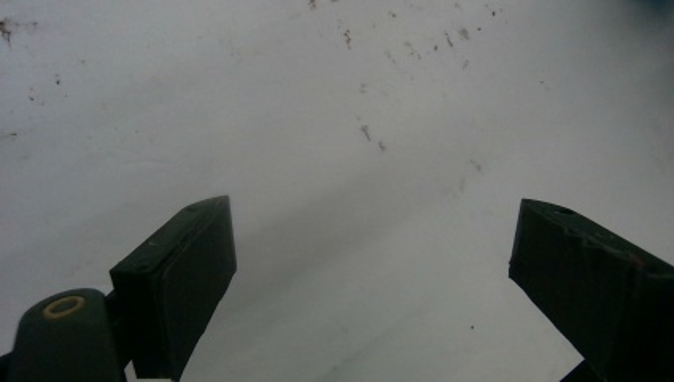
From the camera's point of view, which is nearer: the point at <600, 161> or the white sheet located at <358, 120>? Closer: the white sheet located at <358, 120>
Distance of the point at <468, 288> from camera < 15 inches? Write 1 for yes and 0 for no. 1
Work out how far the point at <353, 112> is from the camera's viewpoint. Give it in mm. That's 158 millimeters.
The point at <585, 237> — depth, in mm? I'd say 70 millimeters.
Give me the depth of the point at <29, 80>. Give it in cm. Somewhere near 12.6 centimeters.
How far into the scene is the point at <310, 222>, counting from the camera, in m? Around 0.150 meters.
